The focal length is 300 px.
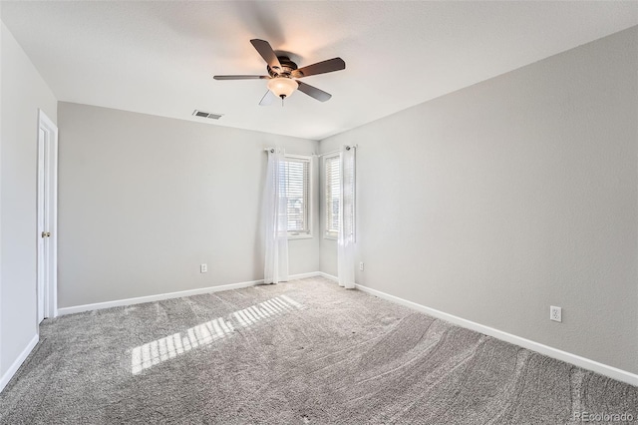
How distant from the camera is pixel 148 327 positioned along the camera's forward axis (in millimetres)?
3160

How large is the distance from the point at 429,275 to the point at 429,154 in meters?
1.47

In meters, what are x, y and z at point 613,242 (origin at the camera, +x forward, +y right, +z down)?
(2.21, 2.20, 0.23)

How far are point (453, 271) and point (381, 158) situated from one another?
5.94 ft

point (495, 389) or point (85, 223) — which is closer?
point (495, 389)

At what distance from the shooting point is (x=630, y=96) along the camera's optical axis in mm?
2121

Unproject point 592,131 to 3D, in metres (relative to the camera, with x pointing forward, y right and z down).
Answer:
(2.29, 2.13, -0.63)

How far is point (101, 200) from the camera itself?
3.75m

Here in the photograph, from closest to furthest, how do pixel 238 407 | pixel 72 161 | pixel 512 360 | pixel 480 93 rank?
1. pixel 238 407
2. pixel 512 360
3. pixel 480 93
4. pixel 72 161

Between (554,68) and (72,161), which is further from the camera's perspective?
(72,161)

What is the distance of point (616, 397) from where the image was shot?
1975mm

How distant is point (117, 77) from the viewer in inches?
114

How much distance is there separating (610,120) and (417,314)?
2547 millimetres

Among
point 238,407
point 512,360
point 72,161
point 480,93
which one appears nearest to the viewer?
point 238,407

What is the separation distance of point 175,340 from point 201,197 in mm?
2180

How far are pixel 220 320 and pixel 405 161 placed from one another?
2.99 m

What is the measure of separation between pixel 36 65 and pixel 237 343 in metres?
3.13

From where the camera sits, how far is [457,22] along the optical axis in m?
2.05

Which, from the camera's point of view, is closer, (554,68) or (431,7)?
(431,7)

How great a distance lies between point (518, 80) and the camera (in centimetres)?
272

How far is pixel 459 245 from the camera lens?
3.26 metres

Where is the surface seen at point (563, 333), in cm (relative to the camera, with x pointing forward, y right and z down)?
(245, 203, 101)

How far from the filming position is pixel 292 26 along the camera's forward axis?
2098 mm
